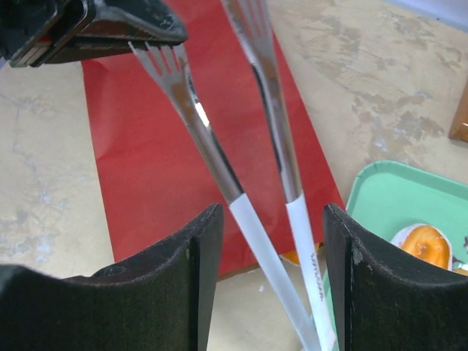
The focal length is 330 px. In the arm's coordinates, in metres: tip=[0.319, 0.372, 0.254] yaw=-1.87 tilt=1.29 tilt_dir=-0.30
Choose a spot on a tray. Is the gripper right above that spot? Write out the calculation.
Tray: pixel (402, 197)
Spot straight below the gripper: (280, 271)
Gap right in the image ~ 0.150 m
Gap up in the image ~ 0.085 m
Image right, in the arm's axes = (cos(yaw), sin(yaw)) = (cos(-1.87), sin(-1.87)) = (-0.295, -0.956)
Image up, in the arm's axes = (-sin(yaw), cos(yaw)) = (0.956, -0.295)
Move = gap right * image right + gap up * image up = 0.150 * (-0.295, -0.956) + 0.085 * (0.956, -0.295) = (0.037, -0.168) m
Goal = tip + move = (0.319, 0.372) + (0.037, -0.168) = (0.356, 0.204) m
Distance to move = sqrt(0.037**2 + (-0.168)**2) = 0.172 m
Lined up (within 0.02 m)? 0.172 >= 0.02, so no
